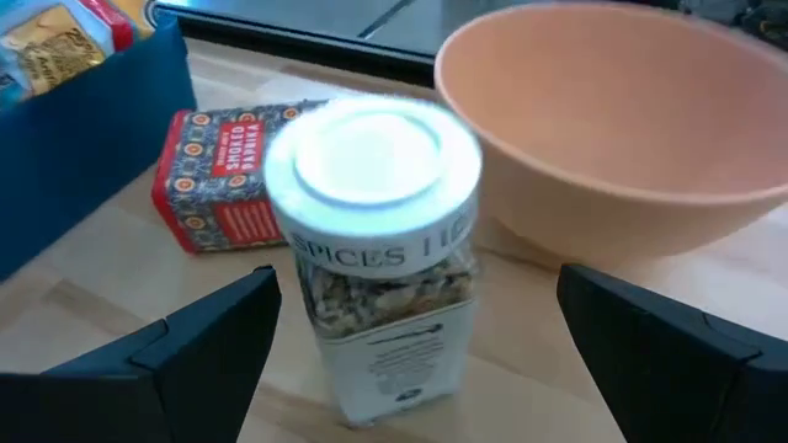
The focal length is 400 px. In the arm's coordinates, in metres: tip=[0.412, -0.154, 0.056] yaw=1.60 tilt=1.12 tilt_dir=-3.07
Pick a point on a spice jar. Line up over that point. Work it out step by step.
Spice jar: at (376, 260)
Where the gripper would land: (429, 287)
Gap right in the image ~ -0.009 m
Gap up in the image ~ -0.016 m, after correcting for the viewing angle (in raw pixels, the point is above the landing spot)
Image right, in the arm's axes = (cos(yaw), sin(yaw)) = (cos(1.60), sin(1.60)) = (-0.029, 1.000)
Image up, in the arm's axes = (-sin(yaw), cos(yaw)) = (-1.000, -0.029)
Move = gap right * image right + gap up * image up = -0.009 * (-0.029, 1.000) + (-0.016) * (-1.000, -0.029) = (0.016, -0.009) m
Target = tip + move = (0.412, -0.154) + (0.016, -0.009) = (0.428, -0.163) m
Length of the move = sqrt(0.016**2 + (-0.009)**2) = 0.018 m
Lined up before the move (within 0.02 m)? 0.018 < 0.02, so yes
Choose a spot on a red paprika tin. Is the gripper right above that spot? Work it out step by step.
Red paprika tin: at (223, 174)
Where the gripper would land: (429, 287)
Gap right in the image ~ -0.086 m
Gap up in the image ~ 0.076 m
Image right, in the arm's axes = (cos(yaw), sin(yaw)) = (cos(1.60), sin(1.60)) = (-0.029, 1.000)
Image up, in the arm's axes = (-sin(yaw), cos(yaw)) = (-1.000, -0.029)
Move = gap right * image right + gap up * image up = -0.086 * (-0.029, 1.000) + 0.076 * (-1.000, -0.029) = (-0.074, -0.088) m
Target = tip + move = (0.412, -0.154) + (-0.074, -0.088) = (0.338, -0.242) m
Length of the move = sqrt((-0.074)**2 + (-0.088)**2) = 0.115 m
Lined up (within 0.02 m)? 0.115 >= 0.02, so no
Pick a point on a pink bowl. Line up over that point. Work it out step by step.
Pink bowl: at (616, 112)
Where the gripper would land: (429, 287)
Gap right in the image ~ 0.109 m
Gap up in the image ~ 0.129 m
Image right, in the arm's axes = (cos(yaw), sin(yaw)) = (cos(1.60), sin(1.60)) = (-0.029, 1.000)
Image up, in the arm's axes = (-sin(yaw), cos(yaw)) = (-1.000, -0.029)
Move = gap right * image right + gap up * image up = 0.109 * (-0.029, 1.000) + 0.129 * (-1.000, -0.029) = (-0.132, 0.105) m
Target = tip + move = (0.412, -0.154) + (-0.132, 0.105) = (0.280, -0.049) m
Length of the move = sqrt((-0.132)**2 + 0.105**2) = 0.169 m
Lined up before the move (within 0.02 m)? 0.169 >= 0.02, so no
